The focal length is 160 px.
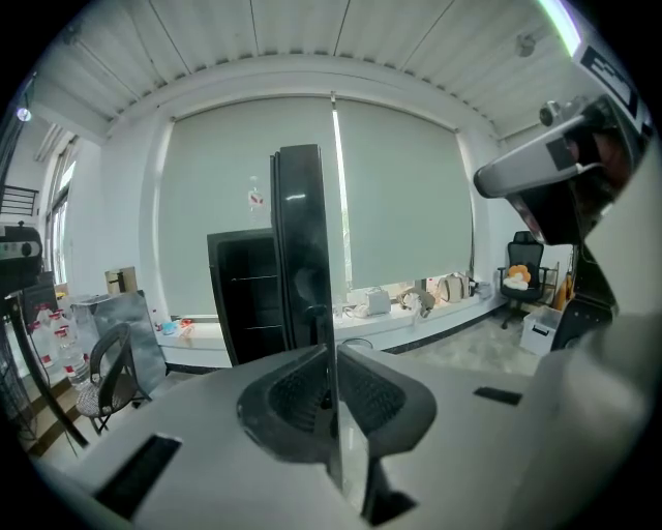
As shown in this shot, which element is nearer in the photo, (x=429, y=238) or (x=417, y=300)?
(x=417, y=300)

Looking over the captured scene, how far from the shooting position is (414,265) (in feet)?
4.716

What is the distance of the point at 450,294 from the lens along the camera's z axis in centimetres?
135.7

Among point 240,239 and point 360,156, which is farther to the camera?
point 360,156

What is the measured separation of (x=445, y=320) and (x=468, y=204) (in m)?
1.466

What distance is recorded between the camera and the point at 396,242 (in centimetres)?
138.1

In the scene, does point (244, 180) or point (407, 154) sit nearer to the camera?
point (244, 180)

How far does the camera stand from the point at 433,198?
4.610 ft

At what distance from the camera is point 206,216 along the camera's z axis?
1.102 m

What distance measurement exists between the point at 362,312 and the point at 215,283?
1.139 meters

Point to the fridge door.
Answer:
(305, 239)

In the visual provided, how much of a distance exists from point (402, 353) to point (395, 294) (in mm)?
570

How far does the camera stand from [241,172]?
1.109 m

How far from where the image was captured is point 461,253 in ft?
5.055

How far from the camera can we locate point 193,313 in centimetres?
116.2

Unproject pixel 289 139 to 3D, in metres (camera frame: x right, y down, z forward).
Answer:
(-0.338, -1.153, 1.135)

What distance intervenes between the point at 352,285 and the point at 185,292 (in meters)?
1.523

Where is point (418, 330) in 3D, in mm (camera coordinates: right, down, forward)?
(848, 576, 1283)
